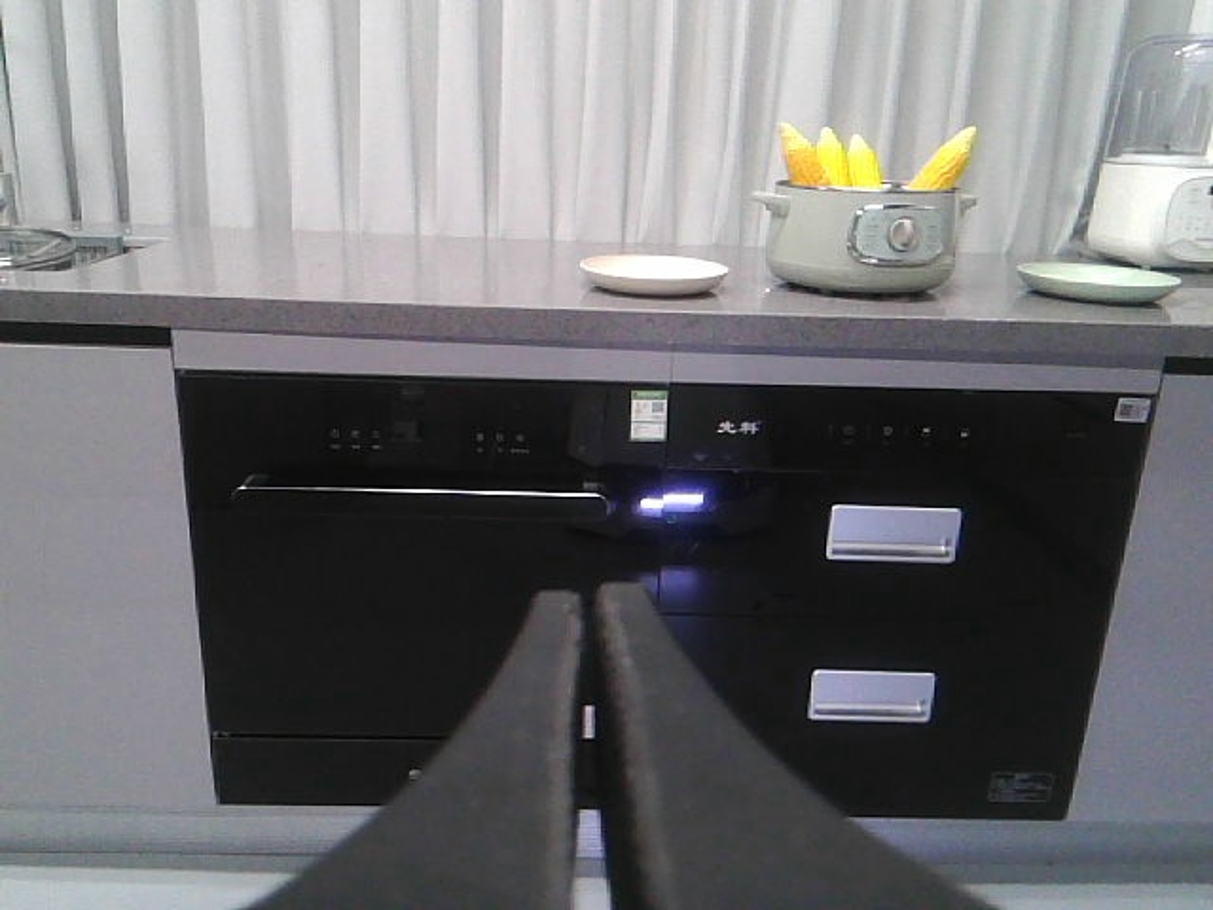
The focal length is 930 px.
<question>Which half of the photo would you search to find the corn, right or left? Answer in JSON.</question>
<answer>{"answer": "right"}</answer>
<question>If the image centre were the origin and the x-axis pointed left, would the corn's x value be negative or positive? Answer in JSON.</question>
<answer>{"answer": "negative"}</answer>
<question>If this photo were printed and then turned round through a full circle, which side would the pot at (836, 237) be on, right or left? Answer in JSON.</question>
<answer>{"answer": "right"}</answer>
